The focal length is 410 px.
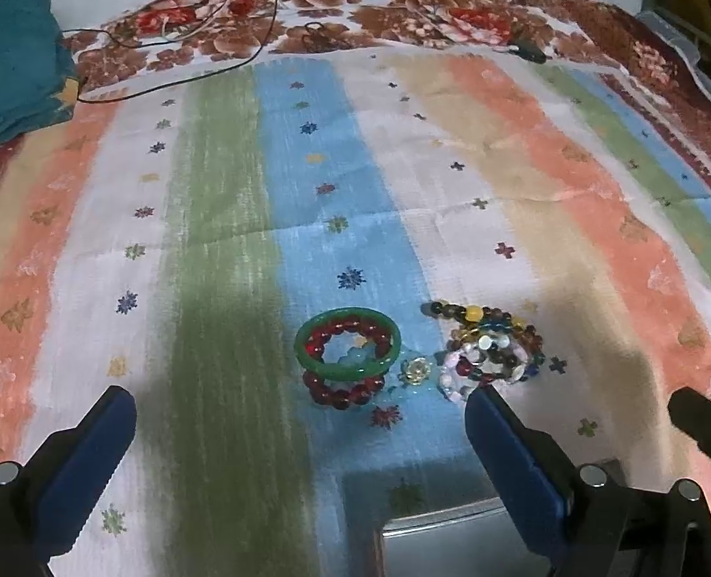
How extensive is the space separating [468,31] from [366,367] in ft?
2.510

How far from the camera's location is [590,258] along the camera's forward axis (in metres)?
0.353

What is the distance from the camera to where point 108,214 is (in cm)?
35.9

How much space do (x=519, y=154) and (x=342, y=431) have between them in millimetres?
385

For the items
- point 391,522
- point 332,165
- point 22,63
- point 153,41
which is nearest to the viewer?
point 391,522

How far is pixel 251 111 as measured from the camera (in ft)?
1.588

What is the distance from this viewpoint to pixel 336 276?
33.1cm

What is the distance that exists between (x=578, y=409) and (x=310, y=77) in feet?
1.801

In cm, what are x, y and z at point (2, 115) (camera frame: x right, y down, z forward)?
(-60.6, -30.7, 45.3)

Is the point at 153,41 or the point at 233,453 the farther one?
the point at 153,41

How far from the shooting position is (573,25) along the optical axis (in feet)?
2.455

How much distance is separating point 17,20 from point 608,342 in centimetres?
115.2

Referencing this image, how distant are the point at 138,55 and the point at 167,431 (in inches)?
28.22

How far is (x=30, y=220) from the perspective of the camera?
35.2 cm

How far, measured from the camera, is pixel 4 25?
18.79 inches

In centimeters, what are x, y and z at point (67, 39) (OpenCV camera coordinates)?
(-64.3, -58.3, 62.0)

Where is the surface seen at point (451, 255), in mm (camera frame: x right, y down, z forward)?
(84, -28, 347)

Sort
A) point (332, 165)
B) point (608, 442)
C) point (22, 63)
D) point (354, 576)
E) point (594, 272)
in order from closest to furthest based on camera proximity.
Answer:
point (354, 576) → point (608, 442) → point (594, 272) → point (332, 165) → point (22, 63)

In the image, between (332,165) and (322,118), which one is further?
(322,118)

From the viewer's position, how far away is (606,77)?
2.254 ft

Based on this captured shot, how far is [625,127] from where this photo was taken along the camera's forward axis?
0.553 metres

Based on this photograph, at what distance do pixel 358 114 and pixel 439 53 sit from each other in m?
0.297
